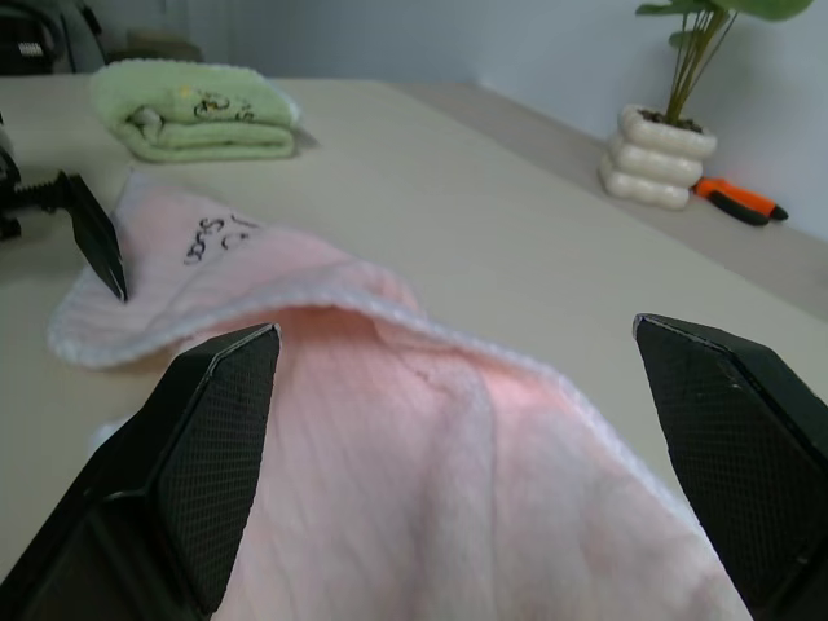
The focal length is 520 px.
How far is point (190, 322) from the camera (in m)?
0.210
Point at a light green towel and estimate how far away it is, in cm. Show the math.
Pixel: (174, 110)
Endpoints: (97, 111), (298, 111)
Span in the image = 298 - 97 = 201 px
Physical span ≈ 16.1 cm
Depth = focal length × physical span / span in the image = 520 × 16.1 / 201 = 41.7 cm
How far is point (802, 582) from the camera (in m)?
0.061
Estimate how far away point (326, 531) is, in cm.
18.4
